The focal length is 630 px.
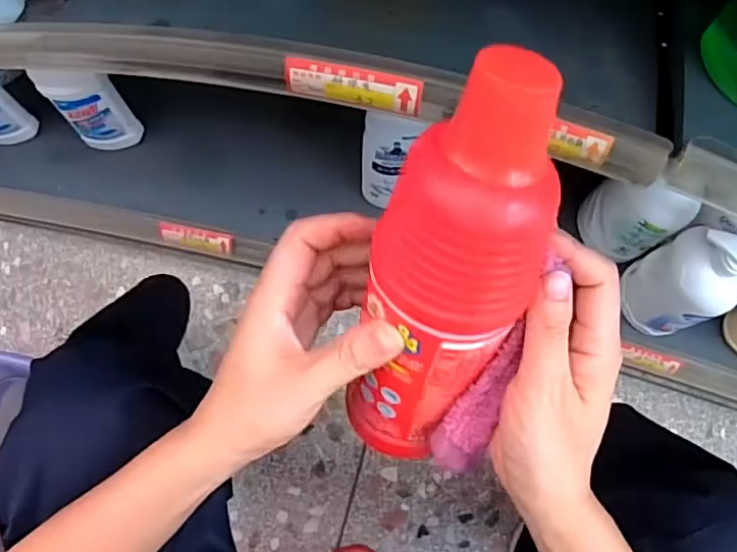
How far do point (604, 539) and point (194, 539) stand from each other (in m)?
0.254

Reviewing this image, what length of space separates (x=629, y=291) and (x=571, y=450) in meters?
0.501

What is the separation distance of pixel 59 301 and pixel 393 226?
767 millimetres

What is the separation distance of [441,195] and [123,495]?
0.225 metres

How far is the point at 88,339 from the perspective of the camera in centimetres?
40.1

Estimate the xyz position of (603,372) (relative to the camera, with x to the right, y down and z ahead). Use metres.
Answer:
(0.108, 0.041, 0.271)

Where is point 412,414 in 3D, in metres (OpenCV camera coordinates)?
(0.023, 0.072, 0.322)

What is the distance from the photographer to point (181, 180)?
0.760m

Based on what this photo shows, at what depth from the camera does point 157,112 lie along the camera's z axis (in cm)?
78.1

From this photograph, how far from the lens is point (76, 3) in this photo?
18.12 inches

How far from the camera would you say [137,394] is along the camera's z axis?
35.6cm

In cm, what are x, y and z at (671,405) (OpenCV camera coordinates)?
(45.5, 17.7, 84.6)

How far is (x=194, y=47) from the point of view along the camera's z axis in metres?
0.434

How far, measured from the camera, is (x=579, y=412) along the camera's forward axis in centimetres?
26.8

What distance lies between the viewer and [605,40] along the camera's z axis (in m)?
0.445

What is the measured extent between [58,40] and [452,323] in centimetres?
41.1

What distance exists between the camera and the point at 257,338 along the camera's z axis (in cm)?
29.1
